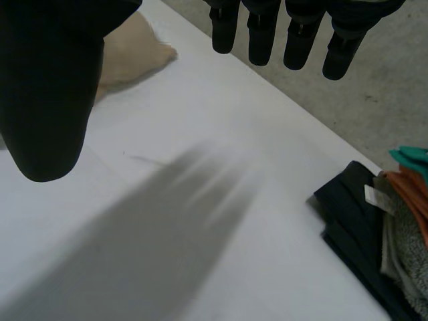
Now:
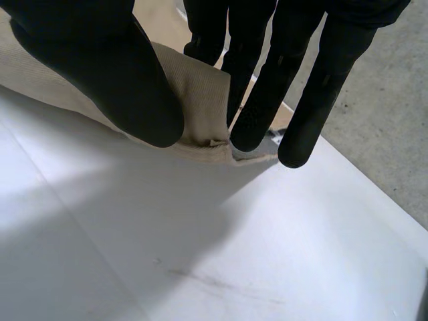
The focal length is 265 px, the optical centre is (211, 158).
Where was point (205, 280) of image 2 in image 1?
[153, 163]
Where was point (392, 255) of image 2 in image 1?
[311, 163]
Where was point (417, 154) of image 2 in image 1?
[348, 91]
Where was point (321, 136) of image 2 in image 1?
[272, 86]
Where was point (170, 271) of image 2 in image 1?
[131, 157]
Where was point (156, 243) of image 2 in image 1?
[122, 145]
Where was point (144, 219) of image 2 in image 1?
[113, 133]
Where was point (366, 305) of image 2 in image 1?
[273, 185]
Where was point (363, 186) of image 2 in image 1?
[304, 121]
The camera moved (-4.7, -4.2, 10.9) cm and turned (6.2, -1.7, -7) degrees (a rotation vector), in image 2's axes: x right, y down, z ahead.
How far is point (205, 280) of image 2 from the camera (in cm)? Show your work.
Match in image 1: (153, 163)
Lens distortion: small
With the camera's turn undone = (153, 163) rotated by (-6.2, 1.7, 7) degrees = (159, 185)
Shift in y = 185 - 280 = -95 px
Pixels from centre = 185 - 158 = 27 px
Depth = (focal length * move down - pixels from centre * move ahead) / shift = (265 * (-4.2) - 27 * 10.9) / (-95) = (-1113 - 294.3) / (-95) = -1407.3 / (-95) = 14.8 cm
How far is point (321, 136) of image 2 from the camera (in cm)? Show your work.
Match in image 1: (272, 86)
Lens distortion: small
With the camera's turn undone = (272, 86) rotated by (-6.2, 1.7, 7) degrees = (285, 124)
Shift in x = 285 - 321 = -36 px
Pixels from centre = 285 - 211 = 74 px
Depth = (focal length * move right - pixels from centre * move ahead) / shift = (265 * (-4.7) - 74 * 10.9) / (-36) = (-1245.5 - 806.6) / (-36) = -2052.1 / (-36) = 57.0 cm
